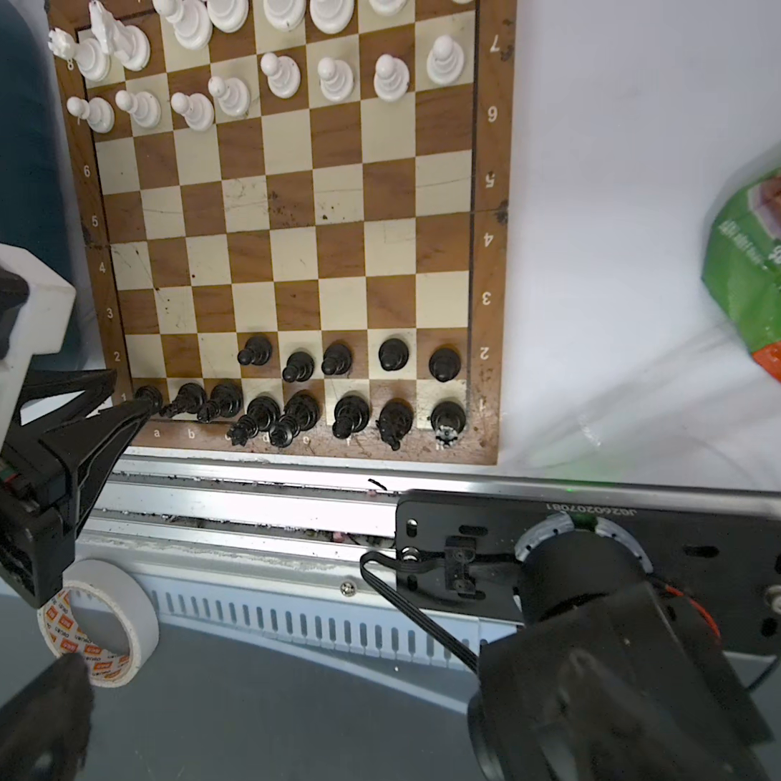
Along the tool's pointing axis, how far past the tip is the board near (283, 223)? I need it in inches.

approx. 8.0 inches

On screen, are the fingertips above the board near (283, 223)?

no

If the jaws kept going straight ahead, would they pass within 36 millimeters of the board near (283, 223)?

no

